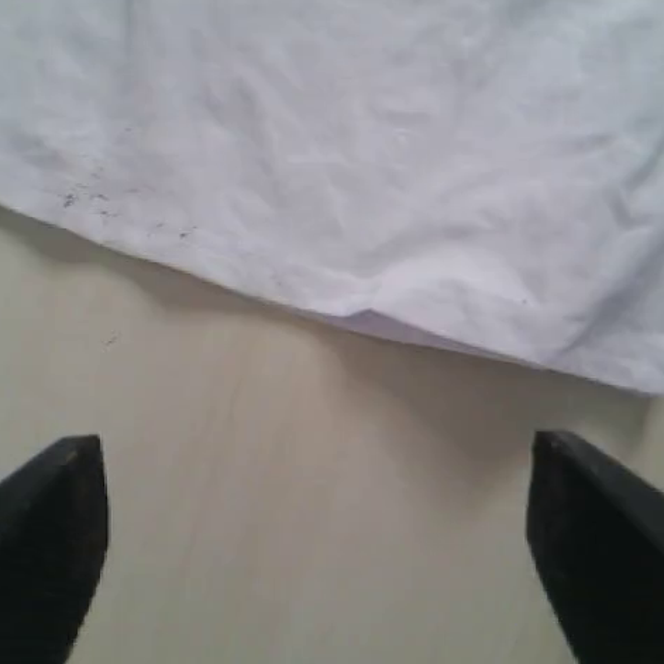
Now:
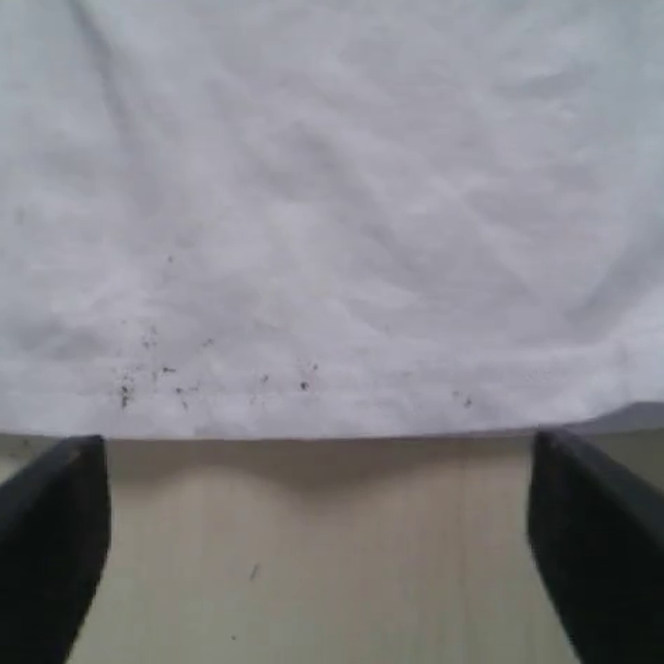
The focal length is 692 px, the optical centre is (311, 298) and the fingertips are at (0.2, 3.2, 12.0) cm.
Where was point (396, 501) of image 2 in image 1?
[217, 330]
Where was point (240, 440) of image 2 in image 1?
[132, 256]
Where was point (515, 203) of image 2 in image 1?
[352, 178]
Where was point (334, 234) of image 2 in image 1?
[237, 155]
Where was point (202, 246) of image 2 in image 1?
[151, 129]
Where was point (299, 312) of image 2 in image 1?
[197, 193]
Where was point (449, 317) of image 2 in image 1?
[287, 231]
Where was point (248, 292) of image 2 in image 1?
[170, 169]
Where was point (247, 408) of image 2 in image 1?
[143, 238]
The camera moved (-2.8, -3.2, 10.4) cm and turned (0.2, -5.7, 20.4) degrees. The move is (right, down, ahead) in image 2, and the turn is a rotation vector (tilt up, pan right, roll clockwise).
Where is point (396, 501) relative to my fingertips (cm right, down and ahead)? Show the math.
Same point in image 1: (217, 330)
Lens distortion: small
Corrected for the turn = (217, 330) rotated by (-0.2, 5.7, -20.4) degrees = (302, 351)
Disparity in y = 351 - 501 = -150 px
Pixels from centre = 351 - 298 = 53 px
Depth = (focal length * move down - pixels from centre * move ahead) / disparity = (692 * (-3.2) - 53 * 10.4) / (-150) = (-2214.4 - 551.2) / (-150) = -2765.6 / (-150) = 18.4 cm
Right of the camera = (x - centre x) * depth / focal length = (396 - 311) * 18.4 / 692 = 2.3 cm
Down from the camera = (y - centre y) * depth / focal length = (501 - 298) * 18.4 / 692 = 5.4 cm
Offset = (right, down, depth) - fingertips = (2.3, 5.4, 18.4) - (0.2, 3.2, 12.0) = (2.1, 2.2, 6.4) cm
Between the fingers? no
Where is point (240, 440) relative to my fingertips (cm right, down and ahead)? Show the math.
Same point in image 1: (132, 256)
Lens distortion: small
Corrected for the turn = (132, 256) rotated by (-0.2, 5.7, -20.4) degrees = (200, 311)
Disparity in y = 311 - 440 = -129 px
Pixels from centre = 311 - 298 = 13 px
Depth = (focal length * move down - pixels from centre * move ahead) / disparity = (692 * (-3.2) - 13 * 10.4) / (-129) = (-2214.4 - 135.2) / (-129) = -2349.6 / (-129) = 18.2 cm
Right of the camera = (x - centre x) * depth / focal length = (240 - 311) * 18.2 / 692 = -1.9 cm
Down from the camera = (y - centre y) * depth / focal length = (440 - 298) * 18.2 / 692 = 3.7 cm
Offset = (right, down, depth) - fingertips = (-1.9, 3.7, 18.2) - (0.2, 3.2, 12.0) = (-2.1, 0.5, 6.2) cm
Between the fingers? no
